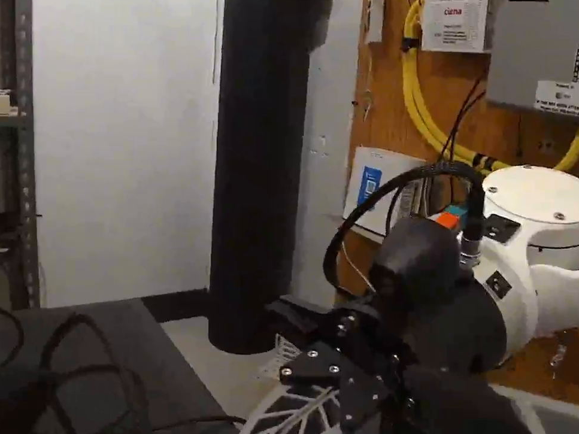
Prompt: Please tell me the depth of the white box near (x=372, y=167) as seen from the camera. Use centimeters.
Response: 147.1 centimetres

